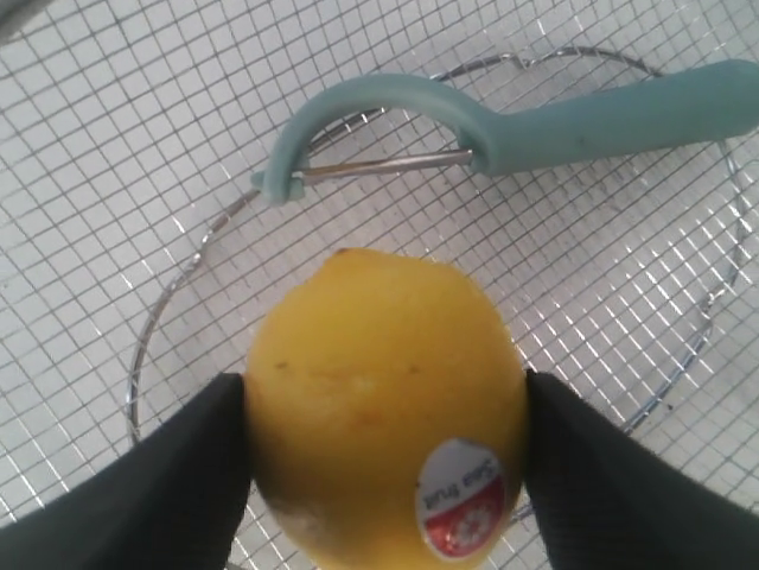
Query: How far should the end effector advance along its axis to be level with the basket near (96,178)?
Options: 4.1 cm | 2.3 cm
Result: 4.1 cm
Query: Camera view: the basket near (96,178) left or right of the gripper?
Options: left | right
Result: left
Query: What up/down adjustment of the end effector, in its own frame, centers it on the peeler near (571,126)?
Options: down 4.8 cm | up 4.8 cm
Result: up 4.8 cm
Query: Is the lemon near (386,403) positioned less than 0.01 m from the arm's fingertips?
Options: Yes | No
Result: No
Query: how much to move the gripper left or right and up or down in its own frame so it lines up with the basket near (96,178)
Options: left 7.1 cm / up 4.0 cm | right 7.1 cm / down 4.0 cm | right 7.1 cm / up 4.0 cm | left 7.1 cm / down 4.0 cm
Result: left 7.1 cm / up 4.0 cm
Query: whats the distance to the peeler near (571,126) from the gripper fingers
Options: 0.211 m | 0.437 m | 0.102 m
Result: 0.102 m
